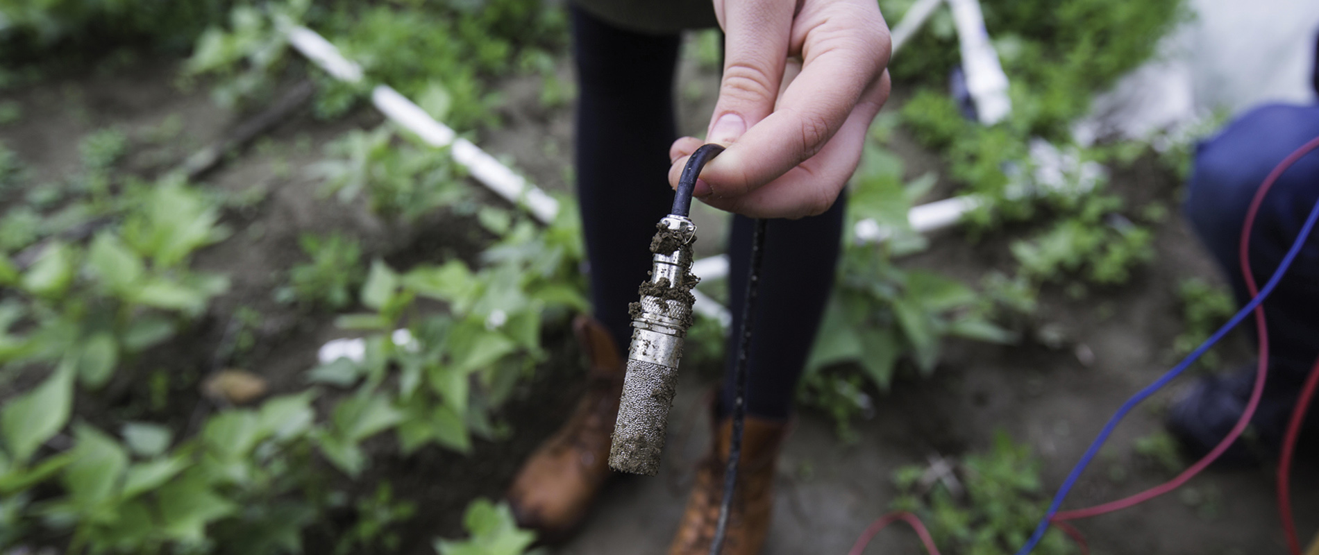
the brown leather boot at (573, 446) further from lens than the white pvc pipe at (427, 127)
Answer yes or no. No.
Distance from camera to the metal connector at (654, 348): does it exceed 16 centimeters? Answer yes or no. Yes.
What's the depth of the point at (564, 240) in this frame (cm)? Approx. 87.1 centimeters.
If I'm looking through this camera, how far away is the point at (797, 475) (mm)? Approx. 861 millimeters.
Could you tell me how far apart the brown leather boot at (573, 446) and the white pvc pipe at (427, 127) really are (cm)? Approx. 62.5 centimeters.
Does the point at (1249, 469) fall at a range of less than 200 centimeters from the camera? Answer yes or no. Yes.
